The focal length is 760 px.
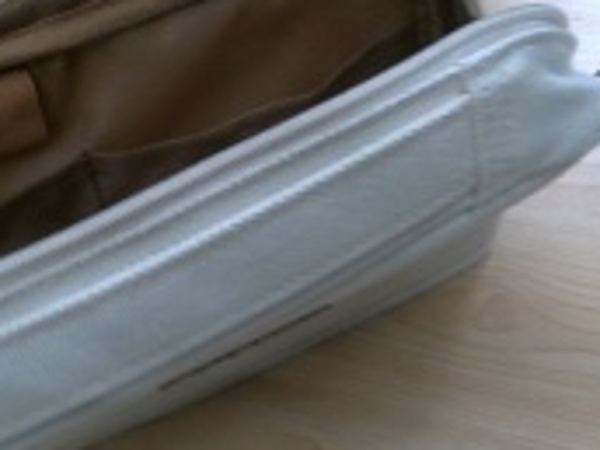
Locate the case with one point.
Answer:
(141, 197)

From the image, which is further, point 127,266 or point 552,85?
point 552,85

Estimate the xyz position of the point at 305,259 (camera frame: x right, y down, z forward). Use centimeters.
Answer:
(0.1, 0.7, 14.6)

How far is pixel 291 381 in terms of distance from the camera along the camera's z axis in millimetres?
229

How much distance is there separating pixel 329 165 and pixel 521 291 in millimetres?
127

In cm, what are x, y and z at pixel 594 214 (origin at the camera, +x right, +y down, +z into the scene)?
(9.5, -0.3, 26.6)

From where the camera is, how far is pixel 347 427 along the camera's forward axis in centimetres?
22.0

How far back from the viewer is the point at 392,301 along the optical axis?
0.797 feet

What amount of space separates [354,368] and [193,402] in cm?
4.9

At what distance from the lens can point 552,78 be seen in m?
0.159

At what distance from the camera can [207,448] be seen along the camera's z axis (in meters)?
0.216

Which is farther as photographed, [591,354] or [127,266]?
[591,354]

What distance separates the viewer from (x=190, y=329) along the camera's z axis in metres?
0.142

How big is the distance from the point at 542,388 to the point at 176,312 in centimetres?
13.0

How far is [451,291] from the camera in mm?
248

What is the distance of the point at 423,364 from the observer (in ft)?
0.762

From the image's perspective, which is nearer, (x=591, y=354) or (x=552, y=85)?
(x=552, y=85)

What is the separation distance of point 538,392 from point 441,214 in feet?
0.310
